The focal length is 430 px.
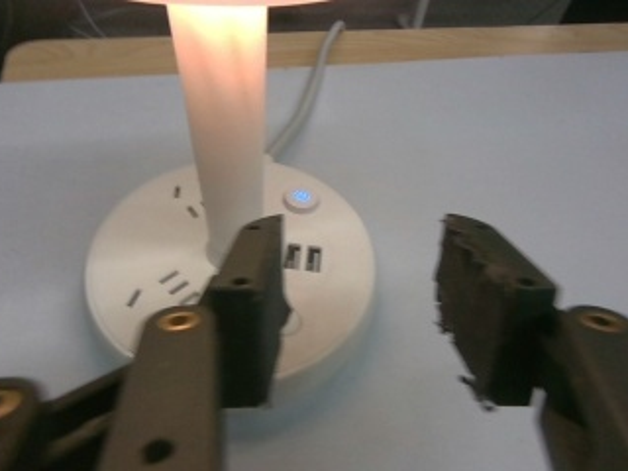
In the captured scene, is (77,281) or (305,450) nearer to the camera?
(305,450)

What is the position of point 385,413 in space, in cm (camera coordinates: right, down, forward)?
(2.9, 7.1, 17.0)

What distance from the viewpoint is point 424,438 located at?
0.17m

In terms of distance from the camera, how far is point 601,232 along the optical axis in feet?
0.81

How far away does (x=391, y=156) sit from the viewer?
0.27 metres

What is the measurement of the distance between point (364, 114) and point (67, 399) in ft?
0.88

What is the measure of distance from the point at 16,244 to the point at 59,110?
0.11 meters

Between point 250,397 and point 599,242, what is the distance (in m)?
0.24

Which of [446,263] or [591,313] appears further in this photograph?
[446,263]

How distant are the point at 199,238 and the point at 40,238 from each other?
0.293ft

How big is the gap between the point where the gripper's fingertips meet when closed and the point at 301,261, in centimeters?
6.5

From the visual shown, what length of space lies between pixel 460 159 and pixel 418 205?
56 millimetres

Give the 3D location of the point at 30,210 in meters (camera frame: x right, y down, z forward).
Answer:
(-0.143, -0.012, 0.217)

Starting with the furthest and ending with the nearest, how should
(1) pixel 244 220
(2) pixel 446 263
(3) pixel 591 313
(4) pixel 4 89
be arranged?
(4) pixel 4 89, (1) pixel 244 220, (2) pixel 446 263, (3) pixel 591 313

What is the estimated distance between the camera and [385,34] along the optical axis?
0.41 metres

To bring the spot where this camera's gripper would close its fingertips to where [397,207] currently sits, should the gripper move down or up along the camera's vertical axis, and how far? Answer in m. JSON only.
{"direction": "up", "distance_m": 0.024}

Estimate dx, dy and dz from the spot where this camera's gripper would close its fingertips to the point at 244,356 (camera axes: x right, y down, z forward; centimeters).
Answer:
(-2.5, 1.4, -3.6)

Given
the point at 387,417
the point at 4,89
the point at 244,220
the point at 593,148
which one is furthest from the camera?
the point at 593,148

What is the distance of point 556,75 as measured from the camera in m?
0.37

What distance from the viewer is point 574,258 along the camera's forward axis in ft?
0.77

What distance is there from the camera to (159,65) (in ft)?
1.12

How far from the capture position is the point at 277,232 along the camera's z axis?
0.10 metres

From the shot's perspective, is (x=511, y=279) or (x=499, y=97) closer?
(x=511, y=279)

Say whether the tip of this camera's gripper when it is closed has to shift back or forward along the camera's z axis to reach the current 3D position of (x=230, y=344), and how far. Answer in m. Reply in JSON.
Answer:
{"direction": "back", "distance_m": 0.036}

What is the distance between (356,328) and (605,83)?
360mm

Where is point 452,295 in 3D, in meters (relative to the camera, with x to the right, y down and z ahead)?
(0.031, 0.013, 0.094)

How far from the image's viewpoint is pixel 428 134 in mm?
293
